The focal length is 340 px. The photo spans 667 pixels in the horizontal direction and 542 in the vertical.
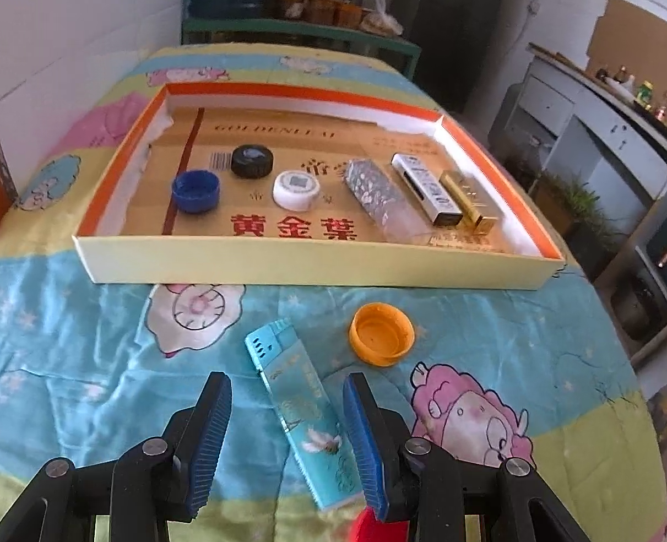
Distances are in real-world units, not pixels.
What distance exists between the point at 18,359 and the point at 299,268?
0.491ft

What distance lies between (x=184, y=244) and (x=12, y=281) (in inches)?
4.65

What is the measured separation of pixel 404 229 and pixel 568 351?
148 millimetres

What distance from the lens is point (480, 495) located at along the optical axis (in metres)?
0.06

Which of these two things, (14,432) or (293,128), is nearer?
(14,432)

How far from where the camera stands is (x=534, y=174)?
52.51 inches

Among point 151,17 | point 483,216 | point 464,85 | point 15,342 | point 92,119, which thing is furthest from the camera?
point 464,85

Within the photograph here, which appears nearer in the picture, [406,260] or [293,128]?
[406,260]

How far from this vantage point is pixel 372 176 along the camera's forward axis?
224 millimetres

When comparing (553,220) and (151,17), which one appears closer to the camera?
(151,17)

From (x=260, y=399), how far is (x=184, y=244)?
0.07m

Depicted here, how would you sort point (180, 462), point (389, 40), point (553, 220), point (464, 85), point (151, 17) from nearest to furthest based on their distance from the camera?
point (180, 462)
point (151, 17)
point (389, 40)
point (553, 220)
point (464, 85)

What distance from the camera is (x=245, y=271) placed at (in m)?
0.16

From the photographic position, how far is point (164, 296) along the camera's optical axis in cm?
15.1

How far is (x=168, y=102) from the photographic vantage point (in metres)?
0.28

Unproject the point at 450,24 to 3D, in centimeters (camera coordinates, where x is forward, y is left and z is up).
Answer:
(167.5, -81.0, 158.3)

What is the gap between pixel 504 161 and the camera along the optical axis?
1504 mm

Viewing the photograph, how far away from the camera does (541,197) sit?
1229mm

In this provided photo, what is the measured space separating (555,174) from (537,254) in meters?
1.34

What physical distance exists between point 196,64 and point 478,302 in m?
0.51

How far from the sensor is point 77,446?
93mm

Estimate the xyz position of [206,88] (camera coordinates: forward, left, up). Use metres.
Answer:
(0.281, 0.117, 0.180)

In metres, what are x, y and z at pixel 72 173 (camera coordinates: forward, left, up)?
(0.199, 0.198, 0.081)
